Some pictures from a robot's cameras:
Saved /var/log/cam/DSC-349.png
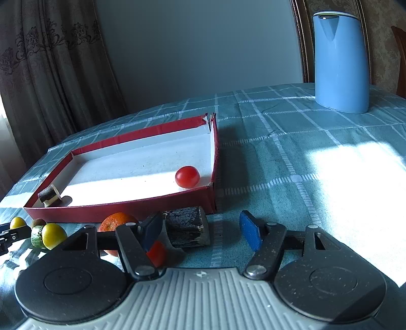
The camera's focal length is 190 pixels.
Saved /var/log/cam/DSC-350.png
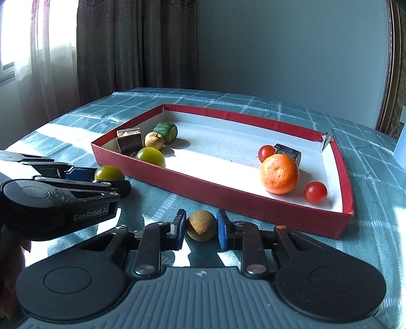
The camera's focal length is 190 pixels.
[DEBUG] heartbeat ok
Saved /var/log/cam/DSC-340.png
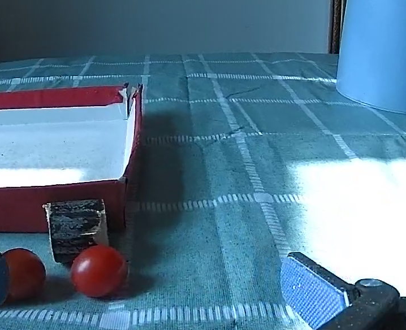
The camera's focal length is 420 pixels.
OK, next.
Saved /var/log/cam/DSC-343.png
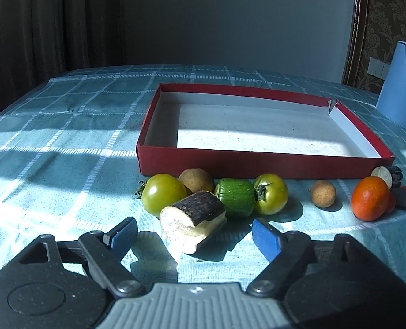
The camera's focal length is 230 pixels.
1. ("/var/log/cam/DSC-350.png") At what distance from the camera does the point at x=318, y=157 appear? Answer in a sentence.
The point at x=318, y=157 appears at a camera distance of 11 inches.
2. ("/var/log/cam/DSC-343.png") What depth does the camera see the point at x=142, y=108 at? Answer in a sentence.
The range from the camera to the point at x=142, y=108 is 14 inches.
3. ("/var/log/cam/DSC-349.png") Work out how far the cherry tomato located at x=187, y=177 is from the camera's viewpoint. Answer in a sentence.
The distance from the camera to the cherry tomato located at x=187, y=177 is 8 inches.
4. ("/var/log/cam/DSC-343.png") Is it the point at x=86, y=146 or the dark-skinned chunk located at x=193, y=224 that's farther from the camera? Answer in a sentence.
Comparing the dark-skinned chunk located at x=193, y=224 and the point at x=86, y=146, the more distant object is the point at x=86, y=146.
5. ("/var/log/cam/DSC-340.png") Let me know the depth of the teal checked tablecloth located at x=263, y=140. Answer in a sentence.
From where the picture was taken, the teal checked tablecloth located at x=263, y=140 is about 15 inches away.
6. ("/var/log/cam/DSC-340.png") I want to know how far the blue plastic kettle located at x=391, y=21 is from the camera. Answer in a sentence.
From the look of it, the blue plastic kettle located at x=391, y=21 is 18 inches from the camera.
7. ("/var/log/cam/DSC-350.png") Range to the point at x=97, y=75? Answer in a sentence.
From the lens, the point at x=97, y=75 is about 32 inches away.
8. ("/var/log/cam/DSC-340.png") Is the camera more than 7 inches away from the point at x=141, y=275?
Yep.
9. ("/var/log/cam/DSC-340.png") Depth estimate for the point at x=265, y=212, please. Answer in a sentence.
Along the camera's viewing axis, the point at x=265, y=212 is 11 inches out.
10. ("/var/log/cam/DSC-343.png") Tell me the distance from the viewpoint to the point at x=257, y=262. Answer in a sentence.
The depth of the point at x=257, y=262 is 6 inches.
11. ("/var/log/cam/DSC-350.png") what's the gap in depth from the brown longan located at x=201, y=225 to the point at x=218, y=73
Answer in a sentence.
The range offset of the point at x=218, y=73 beyond the brown longan located at x=201, y=225 is 42 inches.
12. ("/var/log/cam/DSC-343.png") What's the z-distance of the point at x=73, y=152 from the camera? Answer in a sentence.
The point at x=73, y=152 sits 10 inches from the camera.
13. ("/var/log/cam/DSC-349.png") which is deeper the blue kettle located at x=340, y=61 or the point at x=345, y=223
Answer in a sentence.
Looking at the blue kettle located at x=340, y=61 and the point at x=345, y=223, the one further back is the blue kettle located at x=340, y=61.
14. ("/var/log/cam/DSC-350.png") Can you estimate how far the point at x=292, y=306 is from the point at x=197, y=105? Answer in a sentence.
Taking depth into account, the point at x=197, y=105 and the point at x=292, y=306 are 19 inches apart.
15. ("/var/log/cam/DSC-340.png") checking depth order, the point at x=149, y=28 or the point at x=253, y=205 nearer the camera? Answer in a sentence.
Of the point at x=149, y=28 and the point at x=253, y=205, nearest the camera position is the point at x=253, y=205.
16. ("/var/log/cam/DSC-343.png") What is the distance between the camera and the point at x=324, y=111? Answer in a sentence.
The point at x=324, y=111 is at a depth of 15 inches.
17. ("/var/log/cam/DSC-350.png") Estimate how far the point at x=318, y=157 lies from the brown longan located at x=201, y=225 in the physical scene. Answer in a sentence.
The distance from the brown longan located at x=201, y=225 to the point at x=318, y=157 is 10 inches.
